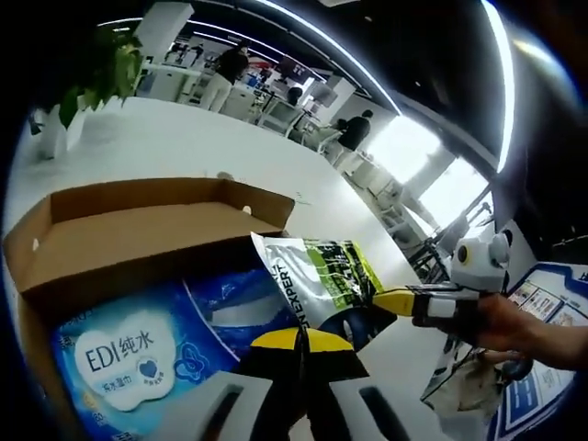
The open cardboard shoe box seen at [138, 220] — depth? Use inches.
About 6.0 inches.
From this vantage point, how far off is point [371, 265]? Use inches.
About 19.6 inches.
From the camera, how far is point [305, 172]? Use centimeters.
About 70.3 centimeters.
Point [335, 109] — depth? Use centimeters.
About 467.6 centimeters.
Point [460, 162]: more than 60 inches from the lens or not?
Yes.
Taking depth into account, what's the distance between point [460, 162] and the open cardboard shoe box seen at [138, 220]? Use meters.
About 4.968 meters.
